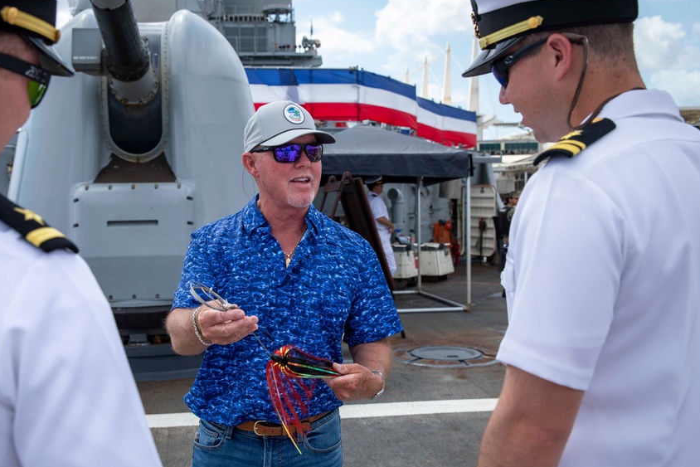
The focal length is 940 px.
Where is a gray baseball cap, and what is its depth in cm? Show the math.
Position in the image: (281, 125)
Edges: (245, 127), (333, 136)
Span in pixels = √((333 - 245)² + (136 - 127)²) = 88 px
Actual span ≈ 19.9 cm
Depth = focal length · actual span / span in pixels = 940 · 19.9 / 88 = 212.6 cm
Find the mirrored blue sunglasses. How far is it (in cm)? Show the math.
Position in the image: (293, 152)
Edges: (250, 151), (322, 153)
Span in pixels = √((322 - 250)² + (153 - 151)²) = 72 px
Actual span ≈ 15.7 cm
Depth = focal length · actual span / span in pixels = 940 · 15.7 / 72 = 205.0 cm
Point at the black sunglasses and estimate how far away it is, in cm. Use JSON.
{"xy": [12, 66], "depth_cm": 123.8}
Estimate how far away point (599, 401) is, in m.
1.396
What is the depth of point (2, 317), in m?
1.134
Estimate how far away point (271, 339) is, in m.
1.952
